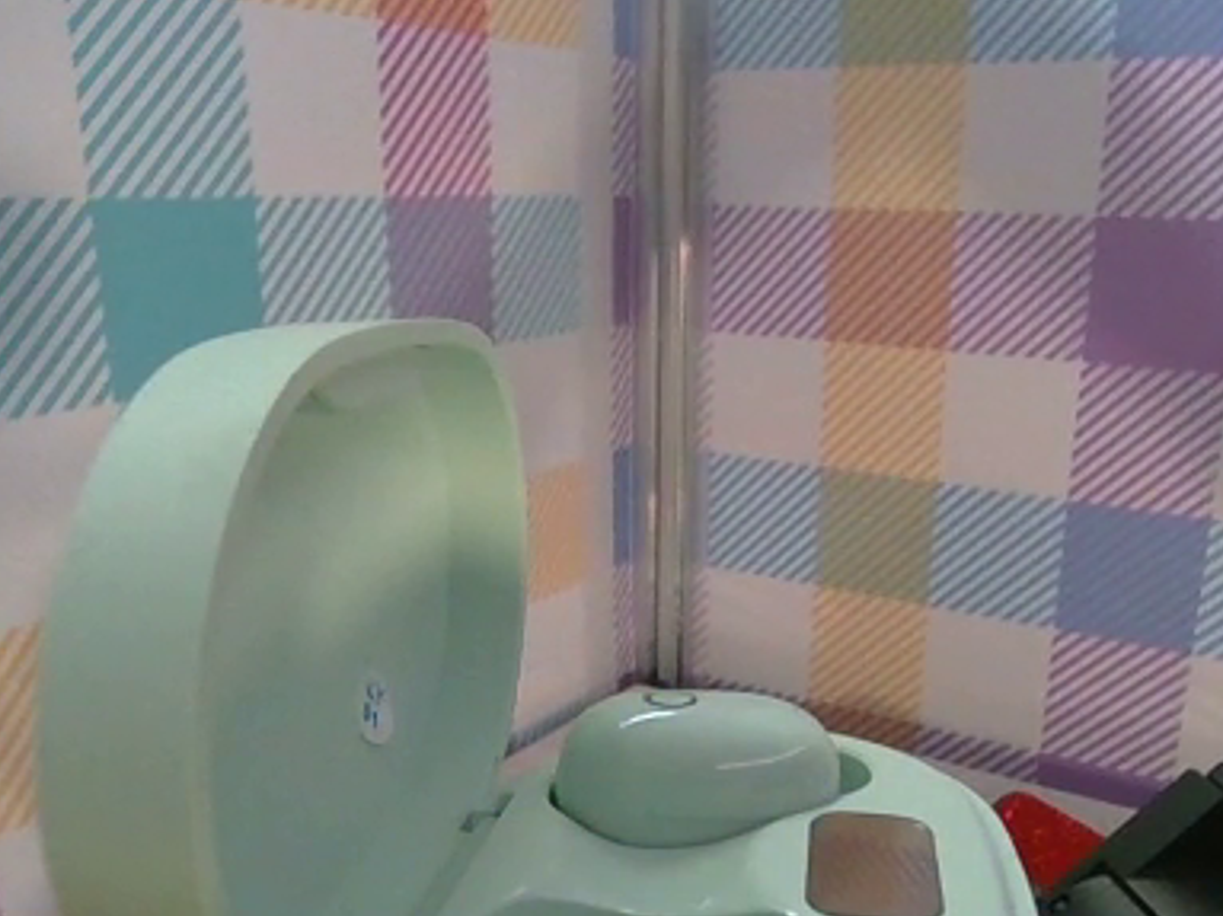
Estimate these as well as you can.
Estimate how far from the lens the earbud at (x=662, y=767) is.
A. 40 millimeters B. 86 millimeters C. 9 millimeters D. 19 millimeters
B.
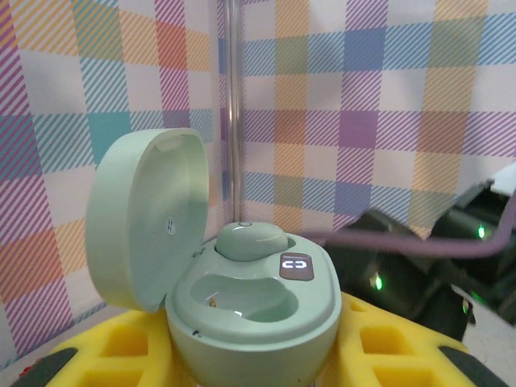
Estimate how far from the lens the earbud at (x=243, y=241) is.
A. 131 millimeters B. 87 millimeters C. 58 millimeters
B.
